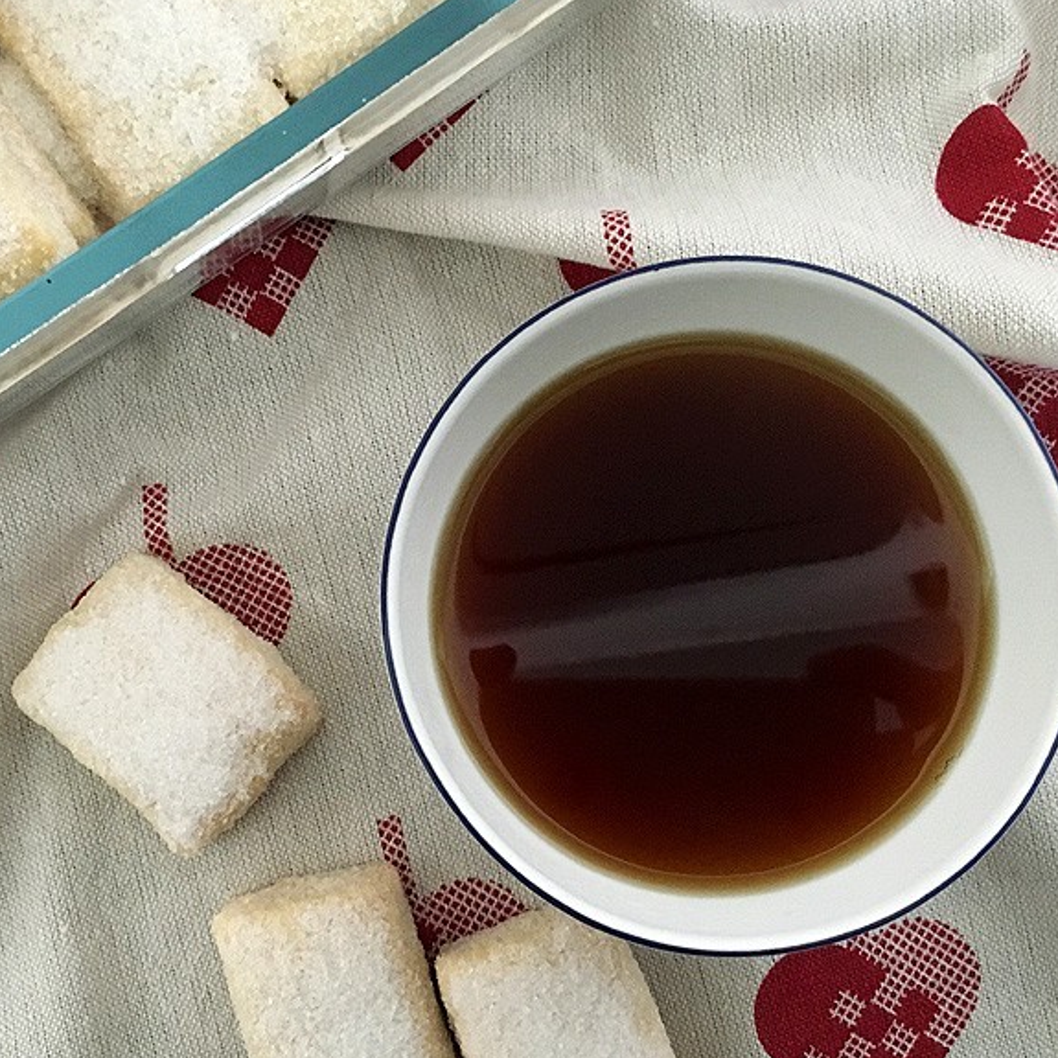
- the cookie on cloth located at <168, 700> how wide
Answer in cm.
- Close to 3.4 centimeters.
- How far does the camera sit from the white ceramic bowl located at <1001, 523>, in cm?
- Estimated at 35.7 centimeters.
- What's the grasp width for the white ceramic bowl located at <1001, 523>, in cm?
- 10.3 centimeters or so.
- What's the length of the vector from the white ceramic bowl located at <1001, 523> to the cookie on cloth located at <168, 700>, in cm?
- Around 13.6 centimeters, point to point.
